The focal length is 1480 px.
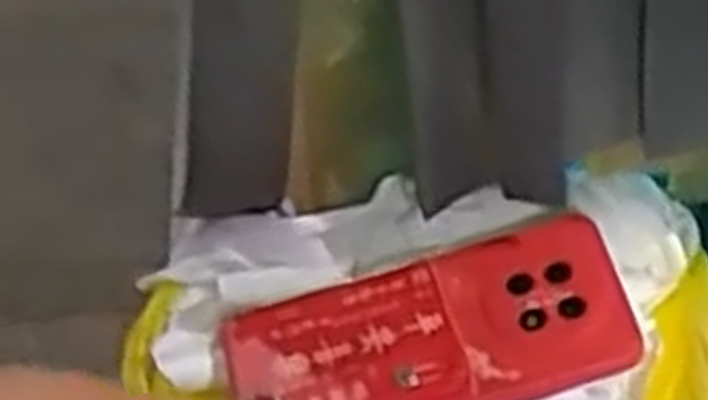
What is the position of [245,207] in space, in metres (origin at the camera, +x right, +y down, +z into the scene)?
(-0.047, 0.003, 0.654)

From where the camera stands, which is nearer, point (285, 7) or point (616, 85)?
point (285, 7)

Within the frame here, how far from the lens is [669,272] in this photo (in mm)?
664

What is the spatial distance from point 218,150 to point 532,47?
0.139m

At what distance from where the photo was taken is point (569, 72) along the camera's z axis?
2.029ft

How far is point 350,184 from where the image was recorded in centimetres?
64.7

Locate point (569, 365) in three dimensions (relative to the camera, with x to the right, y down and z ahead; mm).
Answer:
(89, 68, 609)

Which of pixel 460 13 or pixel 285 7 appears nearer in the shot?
pixel 285 7

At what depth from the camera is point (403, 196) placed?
26.16 inches

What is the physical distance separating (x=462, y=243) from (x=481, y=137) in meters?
0.049

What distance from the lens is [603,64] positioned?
614 millimetres

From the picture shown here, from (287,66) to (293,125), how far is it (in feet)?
0.128

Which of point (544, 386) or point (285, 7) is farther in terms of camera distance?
point (544, 386)

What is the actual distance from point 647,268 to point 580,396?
0.285 ft

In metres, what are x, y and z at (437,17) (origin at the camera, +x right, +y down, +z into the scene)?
(0.035, -0.077, 0.629)

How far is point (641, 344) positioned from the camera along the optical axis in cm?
61.3

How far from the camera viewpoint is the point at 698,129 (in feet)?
2.019

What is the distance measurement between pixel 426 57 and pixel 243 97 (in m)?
0.087

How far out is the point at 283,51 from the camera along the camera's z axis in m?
0.568

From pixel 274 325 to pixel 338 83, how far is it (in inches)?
4.39

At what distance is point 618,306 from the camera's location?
2.038 ft
